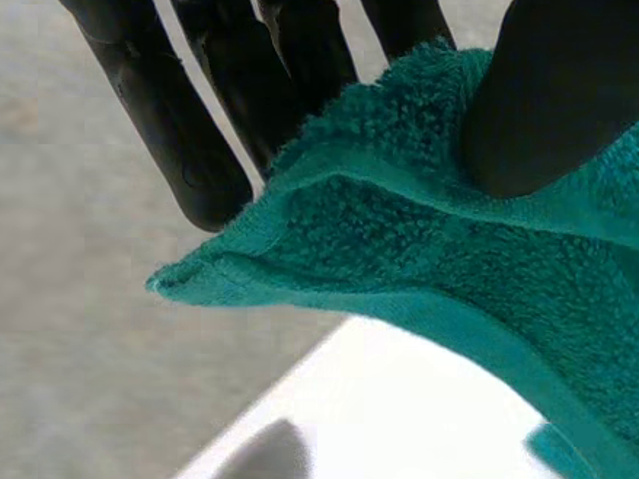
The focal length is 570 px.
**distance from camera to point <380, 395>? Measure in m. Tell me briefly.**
It's about 0.517 m away.

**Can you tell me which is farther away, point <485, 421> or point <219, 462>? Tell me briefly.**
It would be point <219, 462>.

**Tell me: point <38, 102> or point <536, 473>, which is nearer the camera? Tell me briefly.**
Point <536, 473> is nearer the lens.

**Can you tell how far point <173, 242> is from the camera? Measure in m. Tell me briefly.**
0.659 m, roughly.

